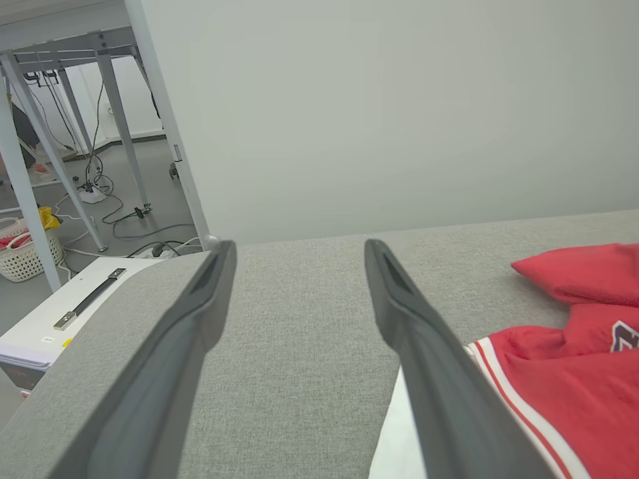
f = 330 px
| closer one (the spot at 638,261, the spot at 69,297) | the spot at 638,261 |
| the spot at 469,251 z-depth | 38 cm |
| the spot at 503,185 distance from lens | 64 cm |
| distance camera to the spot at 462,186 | 64 cm |
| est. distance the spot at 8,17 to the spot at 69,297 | 60 cm |
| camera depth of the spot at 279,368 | 27 cm |
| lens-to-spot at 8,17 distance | 54 cm |
